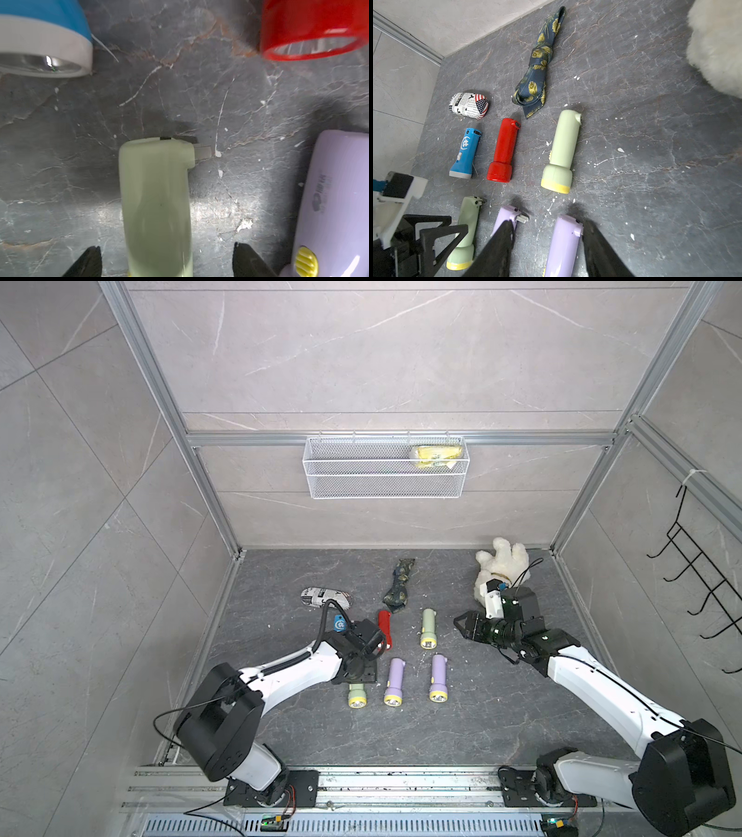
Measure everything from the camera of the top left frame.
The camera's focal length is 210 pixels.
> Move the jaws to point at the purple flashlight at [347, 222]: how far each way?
right 9 centimetres and up 1 centimetre
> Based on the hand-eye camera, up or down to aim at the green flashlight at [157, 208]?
up
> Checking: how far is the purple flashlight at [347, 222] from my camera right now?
roughly 11 centimetres
